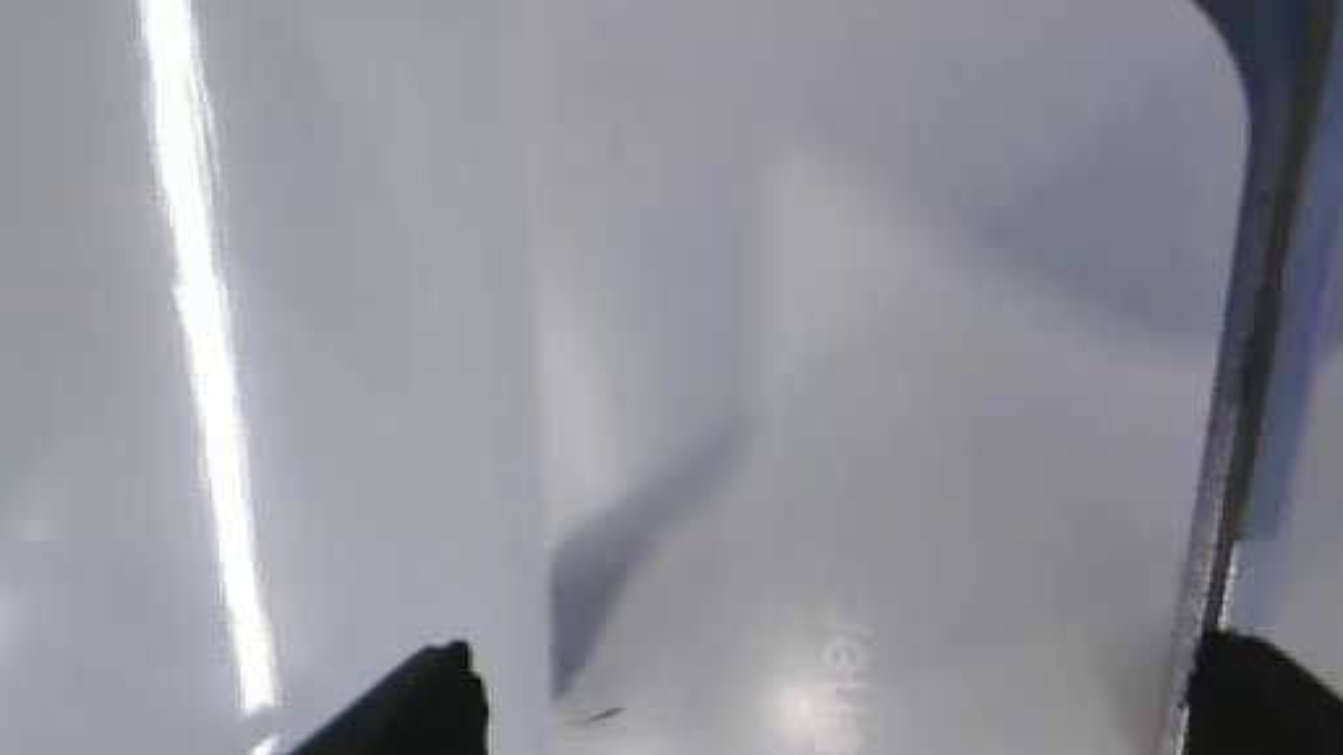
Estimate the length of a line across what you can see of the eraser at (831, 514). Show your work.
Physical span ~ 6.0 cm
Edge pixels: (546, 477), (1184, 560)
Span in pixels = sqrt((1184 - 546)**2 + (560 - 477)**2) = 643 px
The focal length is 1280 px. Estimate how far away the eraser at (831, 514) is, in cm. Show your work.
Distance = focal length * physical span / span in pixels = 1280 * 6.0 / 643 = 11.9 cm
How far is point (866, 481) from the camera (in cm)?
11.8
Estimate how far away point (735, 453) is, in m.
0.118
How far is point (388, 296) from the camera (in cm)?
15.5
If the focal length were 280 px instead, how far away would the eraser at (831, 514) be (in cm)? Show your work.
Distance = focal length * physical span / span in pixels = 280 * 6.0 / 643 = 2.6 cm
